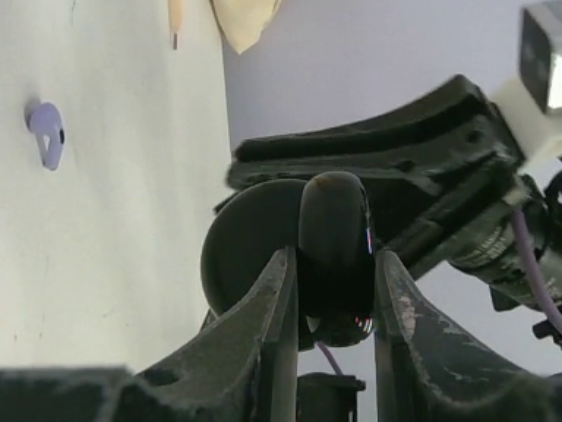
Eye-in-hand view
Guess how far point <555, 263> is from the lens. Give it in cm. Roughly 29.5 cm.
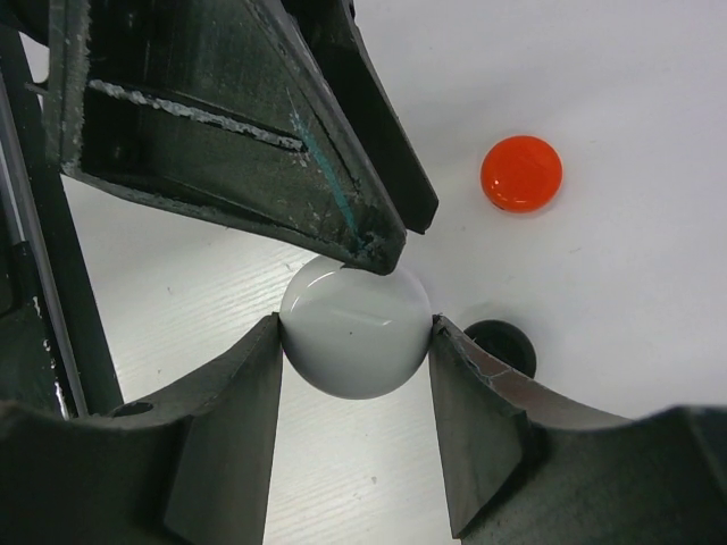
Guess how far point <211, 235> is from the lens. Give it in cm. Roughly 32.1 cm.
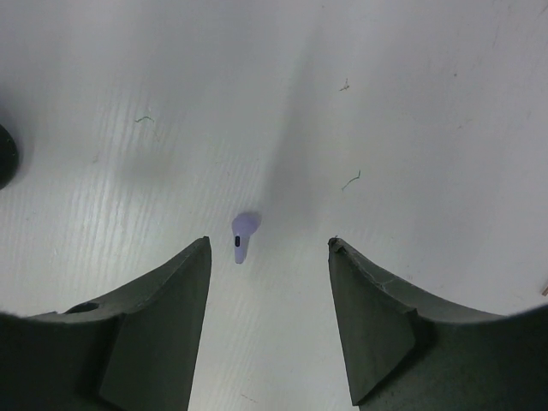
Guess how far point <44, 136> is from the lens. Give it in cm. Roughly 19.8 cm.
